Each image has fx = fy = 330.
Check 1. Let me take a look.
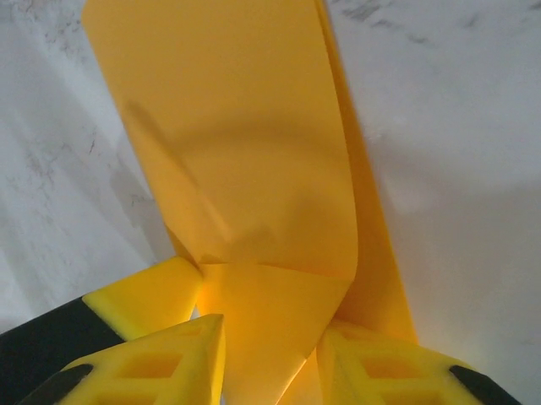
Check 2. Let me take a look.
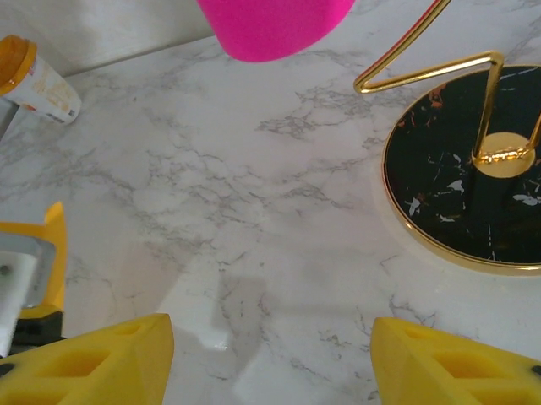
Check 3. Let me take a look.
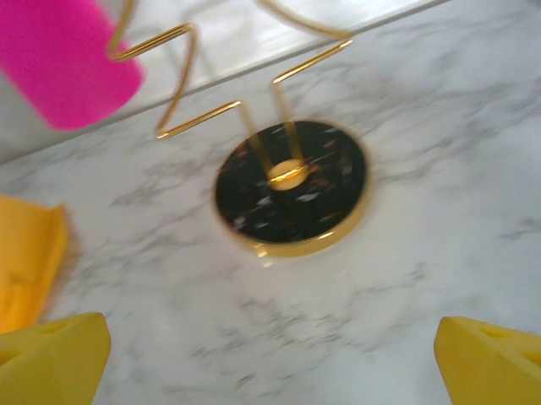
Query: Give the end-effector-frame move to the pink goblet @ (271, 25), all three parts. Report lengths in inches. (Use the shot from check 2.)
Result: left: 0.1, up: 3.3, forward: 4.5
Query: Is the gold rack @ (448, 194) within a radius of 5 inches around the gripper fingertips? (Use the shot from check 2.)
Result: No.
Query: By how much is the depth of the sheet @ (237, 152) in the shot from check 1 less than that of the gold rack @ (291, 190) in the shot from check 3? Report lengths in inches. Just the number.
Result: 8.3
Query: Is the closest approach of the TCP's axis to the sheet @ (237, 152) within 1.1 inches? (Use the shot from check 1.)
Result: No.
